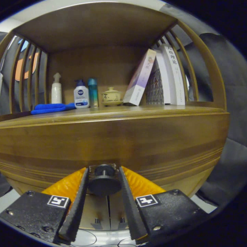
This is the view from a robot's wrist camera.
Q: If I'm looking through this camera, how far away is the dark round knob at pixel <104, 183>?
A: Maybe 10.6 centimetres.
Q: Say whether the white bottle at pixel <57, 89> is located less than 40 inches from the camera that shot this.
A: Yes
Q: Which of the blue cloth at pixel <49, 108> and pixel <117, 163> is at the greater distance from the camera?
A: It would be the blue cloth at pixel <49, 108>.
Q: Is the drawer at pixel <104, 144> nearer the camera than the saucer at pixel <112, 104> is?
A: Yes
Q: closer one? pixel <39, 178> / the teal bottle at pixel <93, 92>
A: It's pixel <39, 178>.
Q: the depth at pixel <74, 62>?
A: About 39.8 centimetres.
